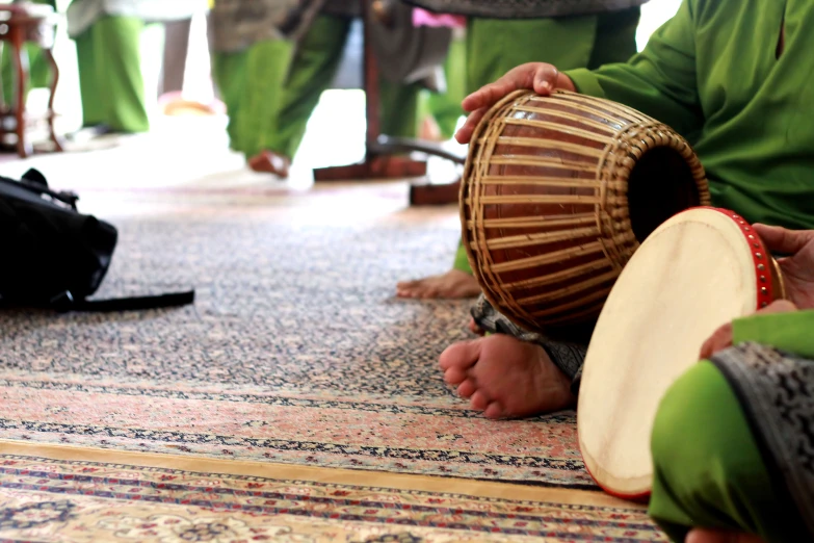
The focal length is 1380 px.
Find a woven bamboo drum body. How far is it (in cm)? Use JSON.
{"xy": [567, 202], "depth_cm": 149.3}
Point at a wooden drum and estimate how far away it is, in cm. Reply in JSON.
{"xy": [662, 335], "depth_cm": 130.7}
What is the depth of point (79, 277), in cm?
205.6
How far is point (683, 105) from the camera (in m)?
1.728
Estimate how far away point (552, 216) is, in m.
1.504
